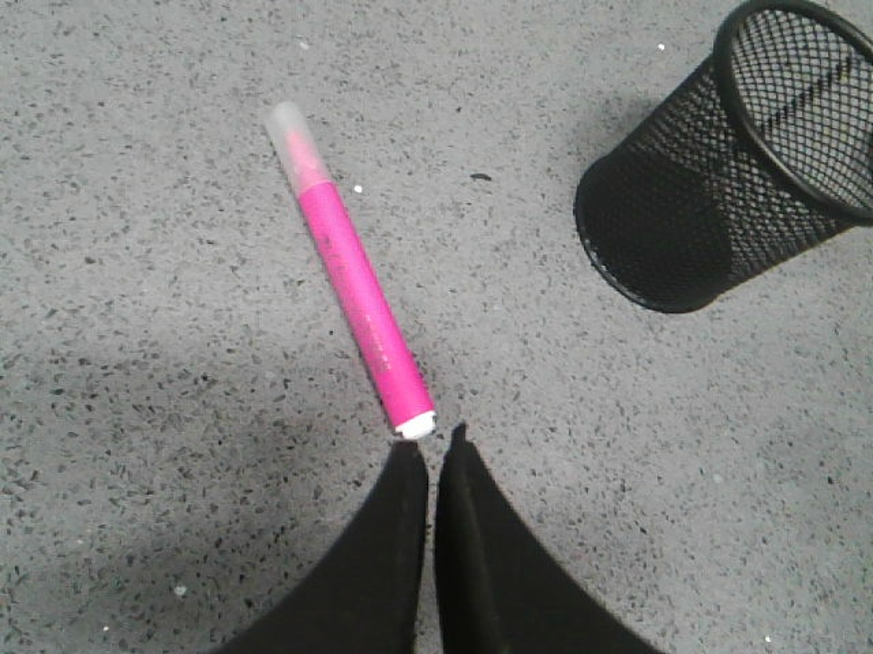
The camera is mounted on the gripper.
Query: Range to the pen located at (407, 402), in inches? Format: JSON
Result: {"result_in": 9.0}
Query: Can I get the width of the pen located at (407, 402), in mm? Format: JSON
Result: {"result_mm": 15}
